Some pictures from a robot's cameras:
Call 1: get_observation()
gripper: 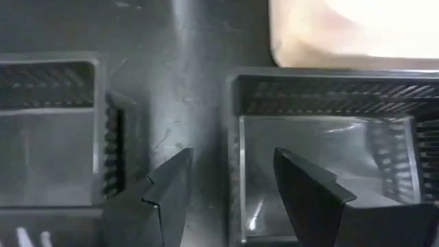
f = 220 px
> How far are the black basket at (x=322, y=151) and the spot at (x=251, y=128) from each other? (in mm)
55 millimetres
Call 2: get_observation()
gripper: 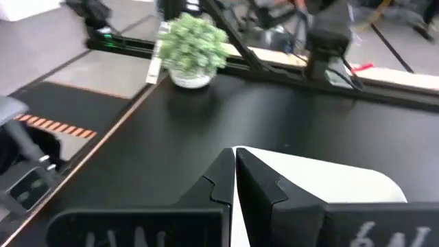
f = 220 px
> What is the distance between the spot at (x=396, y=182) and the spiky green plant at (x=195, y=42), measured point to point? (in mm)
441 millimetres
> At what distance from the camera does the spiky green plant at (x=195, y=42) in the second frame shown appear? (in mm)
470 millimetres
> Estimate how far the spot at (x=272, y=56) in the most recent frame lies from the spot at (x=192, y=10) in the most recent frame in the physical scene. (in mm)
261 millimetres
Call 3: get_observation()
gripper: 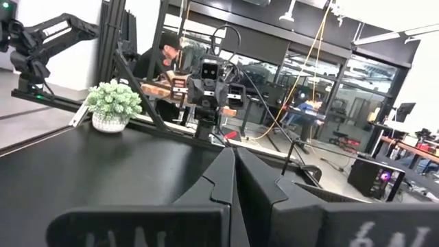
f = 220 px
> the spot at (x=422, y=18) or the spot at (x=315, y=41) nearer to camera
the spot at (x=422, y=18)
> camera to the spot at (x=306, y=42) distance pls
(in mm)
4358 millimetres
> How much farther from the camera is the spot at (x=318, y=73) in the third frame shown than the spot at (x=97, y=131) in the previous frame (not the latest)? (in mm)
3997 millimetres
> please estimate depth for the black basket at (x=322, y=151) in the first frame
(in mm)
163 millimetres
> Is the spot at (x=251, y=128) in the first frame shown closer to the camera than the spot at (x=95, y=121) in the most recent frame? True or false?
true
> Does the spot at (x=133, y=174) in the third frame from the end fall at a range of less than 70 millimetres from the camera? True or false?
false
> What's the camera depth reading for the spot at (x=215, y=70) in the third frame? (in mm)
607 millimetres
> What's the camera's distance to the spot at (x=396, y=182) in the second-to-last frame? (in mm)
353 millimetres
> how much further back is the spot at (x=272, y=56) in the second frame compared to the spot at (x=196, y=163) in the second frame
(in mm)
294 millimetres
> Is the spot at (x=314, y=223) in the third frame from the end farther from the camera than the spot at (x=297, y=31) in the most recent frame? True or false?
false
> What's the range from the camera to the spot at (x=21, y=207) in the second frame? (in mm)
272 millimetres
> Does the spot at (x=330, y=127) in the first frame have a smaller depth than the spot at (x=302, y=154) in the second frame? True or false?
true
